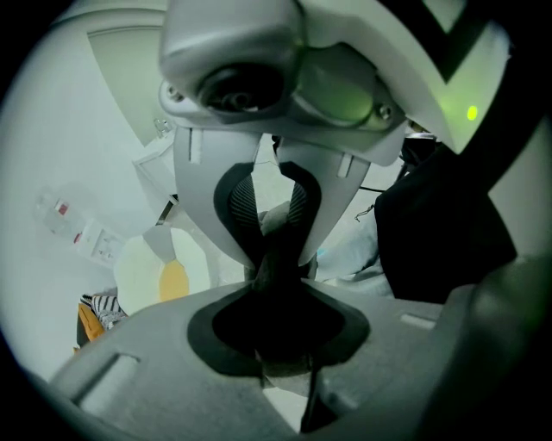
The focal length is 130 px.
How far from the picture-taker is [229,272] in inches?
40.51

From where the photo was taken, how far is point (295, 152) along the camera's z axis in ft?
0.196

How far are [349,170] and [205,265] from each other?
43.73 inches

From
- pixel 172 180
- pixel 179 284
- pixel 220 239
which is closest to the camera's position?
pixel 220 239

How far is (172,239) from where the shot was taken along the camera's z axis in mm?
945

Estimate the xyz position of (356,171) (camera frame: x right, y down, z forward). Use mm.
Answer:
(46, -28, 66)

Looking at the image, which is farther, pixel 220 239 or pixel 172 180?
pixel 172 180

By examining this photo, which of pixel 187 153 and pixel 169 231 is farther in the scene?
pixel 169 231

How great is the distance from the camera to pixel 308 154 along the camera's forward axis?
0.060m

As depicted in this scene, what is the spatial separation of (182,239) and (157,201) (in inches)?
36.80

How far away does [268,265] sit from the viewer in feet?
0.281

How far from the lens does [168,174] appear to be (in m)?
1.125

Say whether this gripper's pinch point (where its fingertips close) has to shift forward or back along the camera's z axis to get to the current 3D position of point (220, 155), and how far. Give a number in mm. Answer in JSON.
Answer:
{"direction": "back", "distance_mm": 53}

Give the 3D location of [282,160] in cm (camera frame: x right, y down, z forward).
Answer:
(0.3, -3.0, 6.2)

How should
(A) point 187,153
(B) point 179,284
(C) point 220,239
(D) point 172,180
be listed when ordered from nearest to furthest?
(A) point 187,153
(C) point 220,239
(B) point 179,284
(D) point 172,180

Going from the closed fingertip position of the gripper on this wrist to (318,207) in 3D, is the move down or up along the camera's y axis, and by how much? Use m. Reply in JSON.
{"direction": "up", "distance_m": 0.061}

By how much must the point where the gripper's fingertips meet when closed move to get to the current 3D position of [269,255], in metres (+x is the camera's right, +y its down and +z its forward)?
(-0.013, -0.028, -0.020)

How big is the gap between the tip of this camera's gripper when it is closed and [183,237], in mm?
1189

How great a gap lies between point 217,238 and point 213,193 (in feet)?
0.121

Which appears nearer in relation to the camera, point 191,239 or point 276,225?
point 276,225

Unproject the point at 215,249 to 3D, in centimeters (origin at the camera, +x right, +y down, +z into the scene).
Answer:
(-54.4, 26.4, 107.0)

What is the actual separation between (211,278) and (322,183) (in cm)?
110.1

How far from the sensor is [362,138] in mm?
52

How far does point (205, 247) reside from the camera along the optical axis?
0.997 metres

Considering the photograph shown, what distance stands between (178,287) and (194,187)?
3.991 feet

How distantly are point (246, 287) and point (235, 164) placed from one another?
73 mm

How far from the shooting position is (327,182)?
7.0 cm
